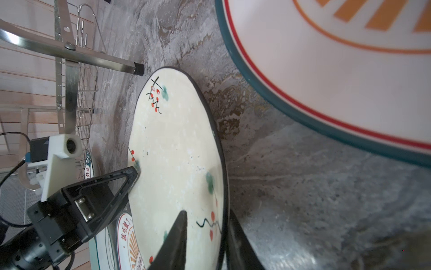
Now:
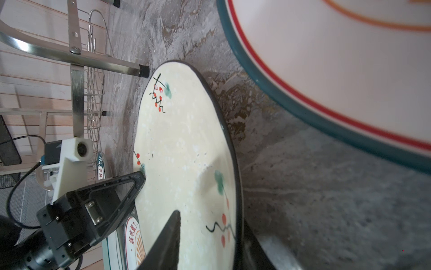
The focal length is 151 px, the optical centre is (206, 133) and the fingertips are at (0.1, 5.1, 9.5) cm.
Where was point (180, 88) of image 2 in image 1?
[176, 93]
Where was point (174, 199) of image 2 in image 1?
[167, 196]
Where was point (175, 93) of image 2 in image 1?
[172, 96]
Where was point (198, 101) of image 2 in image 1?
[193, 107]
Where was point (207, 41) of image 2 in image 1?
[205, 45]
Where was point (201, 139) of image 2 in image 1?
[195, 143]
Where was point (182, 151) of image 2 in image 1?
[176, 152]
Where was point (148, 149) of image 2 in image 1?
[143, 146]
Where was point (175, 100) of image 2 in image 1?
[172, 102]
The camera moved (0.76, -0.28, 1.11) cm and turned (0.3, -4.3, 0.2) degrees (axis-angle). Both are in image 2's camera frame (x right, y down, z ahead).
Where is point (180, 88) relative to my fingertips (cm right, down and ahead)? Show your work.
Match in image 1: (176, 93)
Lens distortion: small
Without the rotation = (176, 93) rotated by (-0.3, 4.3, -0.2) degrees = (188, 94)
Parallax in x = 188 − 180 = 8 px, too small to triangulate
Depth ≈ 13.3 cm
Right of the camera ≈ -2.4 cm
Down from the camera ≈ -3.6 cm
Offset = (right, down, depth) − fingertips = (-2.4, -3.6, 13.3) − (0.1, 5.1, 9.5) = (-2.5, -8.7, 3.8) cm
Would closing now pinch that exact spot? no
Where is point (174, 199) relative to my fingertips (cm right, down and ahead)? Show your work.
Match in image 1: (167, 196)
Lens distortion: small
Without the rotation = (167, 196) rotated by (-0.3, 4.3, -0.2) degrees = (179, 196)
Parallax in x = 179 − 174 = 5 px, too small to triangulate
Depth ≈ 15.3 cm
Right of the camera ≈ -3.3 cm
Down from the camera ≈ 6.3 cm
Offset = (right, down, depth) − fingertips = (-3.3, 6.3, 15.3) − (0.1, 5.1, 9.5) = (-3.4, 1.2, 5.8) cm
Would closing now pinch that exact spot? no
